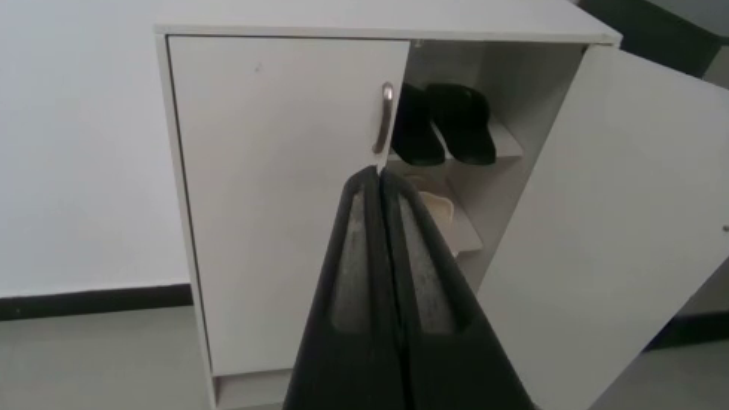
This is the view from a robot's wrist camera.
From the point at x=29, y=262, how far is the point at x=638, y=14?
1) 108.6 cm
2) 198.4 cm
1)
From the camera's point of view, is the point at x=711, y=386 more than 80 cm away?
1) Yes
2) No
1)
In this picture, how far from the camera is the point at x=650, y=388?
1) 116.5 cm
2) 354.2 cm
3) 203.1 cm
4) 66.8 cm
1)
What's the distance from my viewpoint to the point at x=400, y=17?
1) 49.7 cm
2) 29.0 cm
1)
